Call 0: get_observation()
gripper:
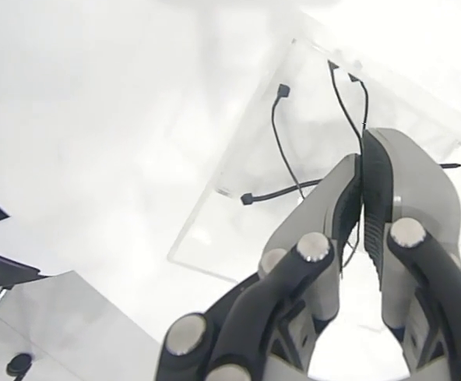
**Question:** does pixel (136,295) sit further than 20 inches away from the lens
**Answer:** no

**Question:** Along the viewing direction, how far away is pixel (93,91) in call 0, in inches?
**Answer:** 6.4 inches

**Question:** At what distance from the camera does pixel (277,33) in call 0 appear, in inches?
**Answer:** 5.1 inches

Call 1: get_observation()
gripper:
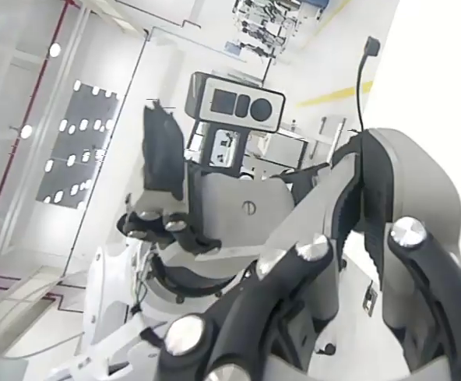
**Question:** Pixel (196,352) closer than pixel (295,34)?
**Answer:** yes

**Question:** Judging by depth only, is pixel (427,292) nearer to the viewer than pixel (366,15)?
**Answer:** yes

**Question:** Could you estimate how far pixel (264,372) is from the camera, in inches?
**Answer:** 2.7 inches

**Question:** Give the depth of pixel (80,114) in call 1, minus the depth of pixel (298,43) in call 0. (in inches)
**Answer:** 286.2 inches

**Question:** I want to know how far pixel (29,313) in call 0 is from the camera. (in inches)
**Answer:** 53.9 inches

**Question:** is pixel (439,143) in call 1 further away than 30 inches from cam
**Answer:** no

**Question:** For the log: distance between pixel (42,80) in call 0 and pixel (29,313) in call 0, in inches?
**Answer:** 53.2 inches

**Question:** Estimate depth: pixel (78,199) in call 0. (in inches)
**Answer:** 7.7 inches

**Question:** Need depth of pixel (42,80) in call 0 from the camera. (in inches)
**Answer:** 6.4 inches

